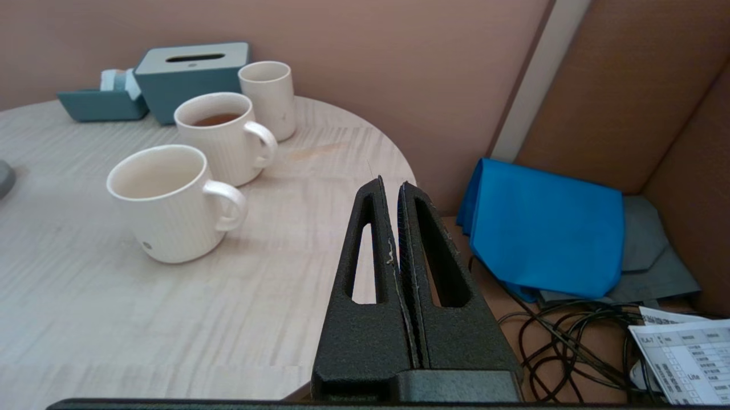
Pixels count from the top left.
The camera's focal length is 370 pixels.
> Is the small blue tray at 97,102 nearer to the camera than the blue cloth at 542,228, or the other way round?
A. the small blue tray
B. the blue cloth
A
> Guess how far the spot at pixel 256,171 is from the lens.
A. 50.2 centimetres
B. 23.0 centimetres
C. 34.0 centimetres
A
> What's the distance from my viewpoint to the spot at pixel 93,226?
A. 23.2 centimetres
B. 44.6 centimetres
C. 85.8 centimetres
B
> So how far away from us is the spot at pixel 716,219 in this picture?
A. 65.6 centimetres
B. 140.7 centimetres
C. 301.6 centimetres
A
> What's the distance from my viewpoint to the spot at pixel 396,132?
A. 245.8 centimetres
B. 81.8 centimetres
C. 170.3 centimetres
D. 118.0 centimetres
B
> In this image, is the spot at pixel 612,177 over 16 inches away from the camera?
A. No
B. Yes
B
